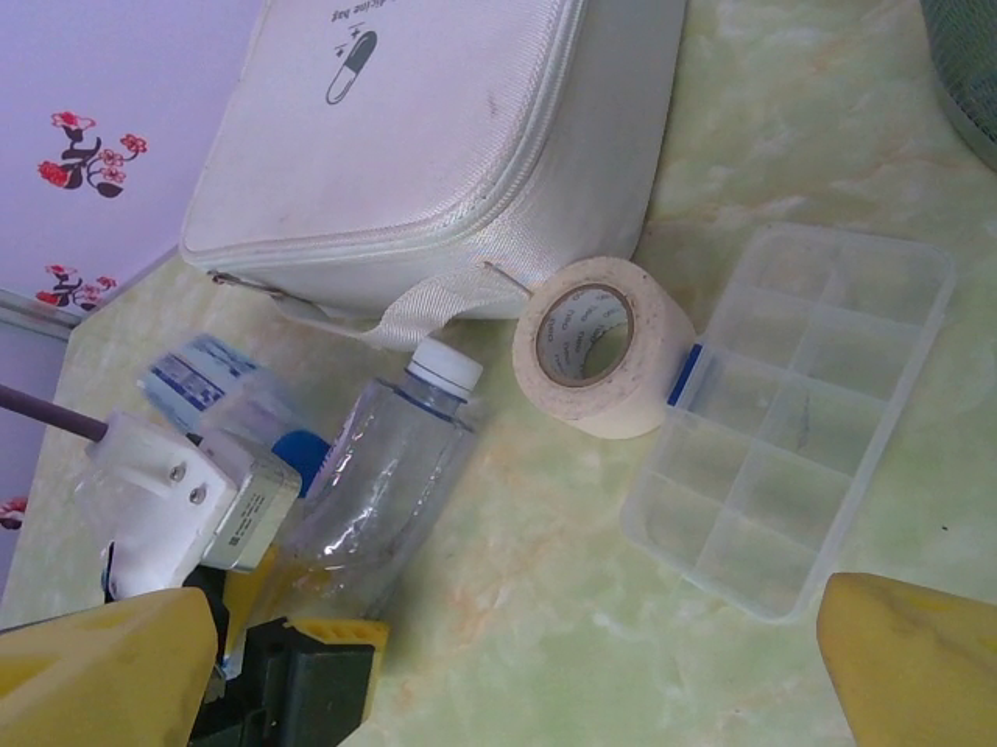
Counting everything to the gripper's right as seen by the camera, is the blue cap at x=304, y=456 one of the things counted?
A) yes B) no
B)
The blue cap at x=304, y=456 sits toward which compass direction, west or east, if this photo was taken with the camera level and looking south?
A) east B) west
A)
